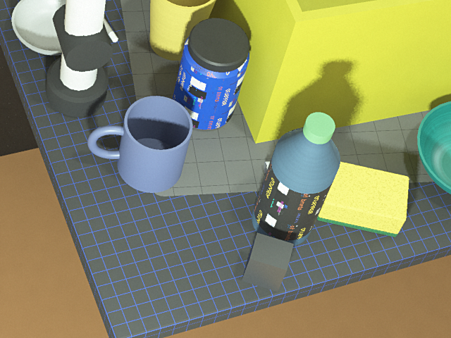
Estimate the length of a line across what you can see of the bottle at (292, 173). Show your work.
Real size ≈ 6.7 cm
Opposite edges: (269, 165), (330, 187)
Size in the image = √((330 - 269)² + (187 - 165)²) = 65 px
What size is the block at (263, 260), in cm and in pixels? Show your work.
Real size ≈ 4.3 cm
Opposite edges: (248, 256), (287, 268)
Size in the image = √((287 - 248)² + (268 - 256)²) = 41 px
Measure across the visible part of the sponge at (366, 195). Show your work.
Real size ≈ 6.9 cm
Opposite edges: (359, 229), (372, 169)
Size in the image = √((372 - 359)² + (229 - 169)²) = 61 px
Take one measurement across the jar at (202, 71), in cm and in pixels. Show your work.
Real size ≈ 7.1 cm
Opposite edges: (180, 66), (242, 81)
Size in the image = √((242 - 180)² + (81 - 66)²) = 64 px
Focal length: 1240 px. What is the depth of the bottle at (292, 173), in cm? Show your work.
Depth = focal length × real size / size in the image = 1240 × 6.7 / 65 = 127.8 cm
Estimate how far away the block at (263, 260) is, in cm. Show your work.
Depth = focal length × real size / size in the image = 1240 × 4.3 / 41 = 130.0 cm
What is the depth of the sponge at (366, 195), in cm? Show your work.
Depth = focal length × real size / size in the image = 1240 × 6.9 / 61 = 140.3 cm
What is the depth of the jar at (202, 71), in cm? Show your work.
Depth = focal length × real size / size in the image = 1240 × 7.1 / 64 = 137.6 cm
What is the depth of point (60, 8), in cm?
134.4
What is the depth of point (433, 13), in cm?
133.4
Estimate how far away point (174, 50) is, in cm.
147.0
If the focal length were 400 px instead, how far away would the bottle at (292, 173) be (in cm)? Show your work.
Depth = focal length × real size / size in the image = 400 × 6.7 / 65 = 41.2 cm
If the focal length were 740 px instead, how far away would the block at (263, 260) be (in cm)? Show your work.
Depth = focal length × real size / size in the image = 740 × 4.3 / 41 = 77.6 cm
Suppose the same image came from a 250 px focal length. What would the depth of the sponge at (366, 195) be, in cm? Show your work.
Depth = focal length × real size / size in the image = 250 × 6.9 / 61 = 28.3 cm
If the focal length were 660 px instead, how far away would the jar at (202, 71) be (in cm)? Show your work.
Depth = focal length × real size / size in the image = 660 × 7.1 / 64 = 73.2 cm
